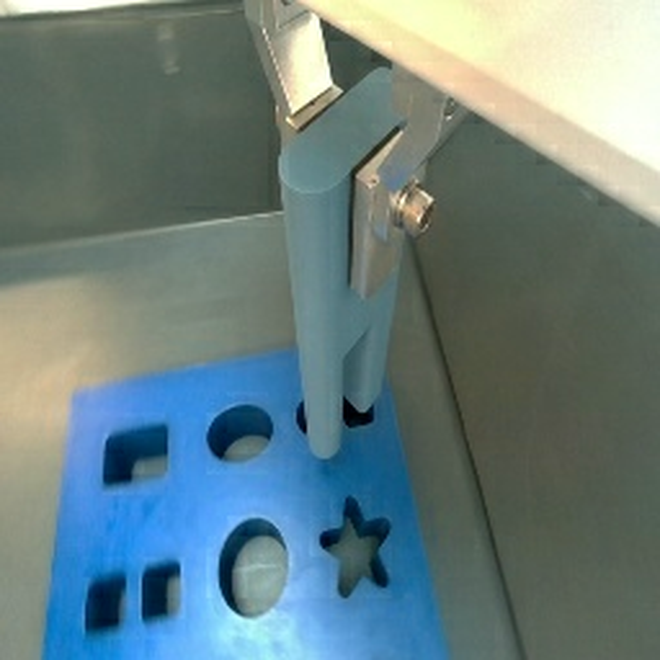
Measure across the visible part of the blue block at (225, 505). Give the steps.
Actual span ~ 23.1 cm
Edges: (60, 505), (413, 505)
Apparent span = 413 - 60 = 353 px
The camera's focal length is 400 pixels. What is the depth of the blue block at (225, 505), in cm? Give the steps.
Depth = focal length * actual span / apparent span = 400 * 23.1 / 353 = 26.2 cm
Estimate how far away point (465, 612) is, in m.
0.29
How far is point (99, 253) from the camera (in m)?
0.40
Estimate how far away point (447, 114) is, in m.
0.10
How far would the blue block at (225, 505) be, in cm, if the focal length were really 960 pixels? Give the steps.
Depth = focal length * actual span / apparent span = 960 * 23.1 / 353 = 62.8 cm
